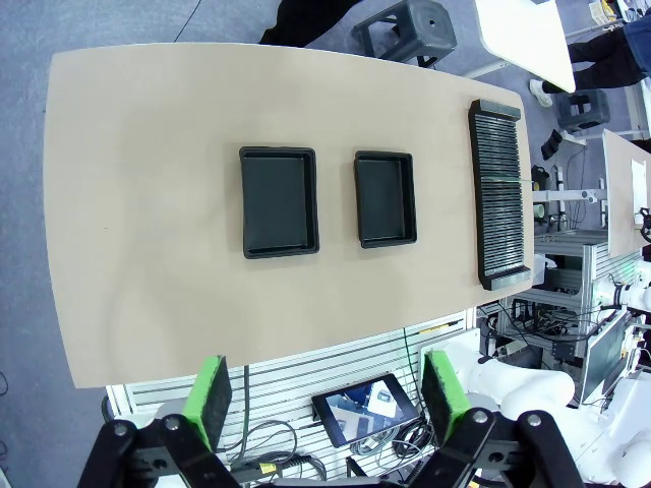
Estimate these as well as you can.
1. Please determine how far apart the BCB at (504, 182) and the trays at (278, 200) are. A rough figure will do.
around 61 cm
2. Taking the BCB at (504, 182) as the closer one, how much farther is the surface at (575, 182)? A rough figure will do.
around 185 cm
3. Let me know the depth of the surface at (110, 364). A rough figure will do.
around 54 cm
4. State how much farther from the camera the surface at (431, 232) is than the surface at (233, 190). A rough figure will do.
around 19 cm
5. Is it the case that the surface at (358, 458) is closer to the camera than the trays at (278, 200)?
no
